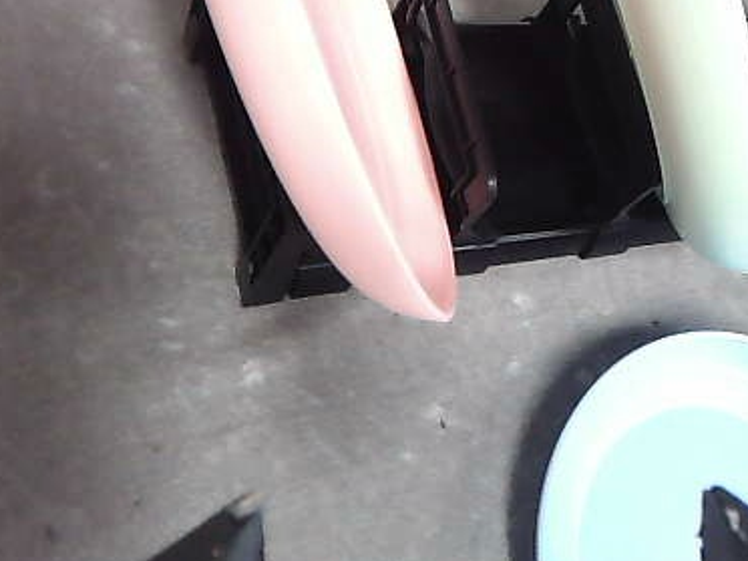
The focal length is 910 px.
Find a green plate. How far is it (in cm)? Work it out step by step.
Position in the image: (678, 39)
Edge pixels: (632, 57), (746, 23)
Apparent span = √((746 − 632)² + (57 − 23)²) = 119 px
True span ≈ 4.0 cm
Distance from the camera = focal length × true span / apparent span = 910 × 4.0 / 119 = 30.6 cm
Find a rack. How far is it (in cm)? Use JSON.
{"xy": [531, 117], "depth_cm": 42.4}
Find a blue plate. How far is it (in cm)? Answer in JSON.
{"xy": [660, 521], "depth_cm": 39.5}
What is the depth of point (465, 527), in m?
0.36
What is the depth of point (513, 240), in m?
0.39
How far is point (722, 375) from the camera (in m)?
0.43
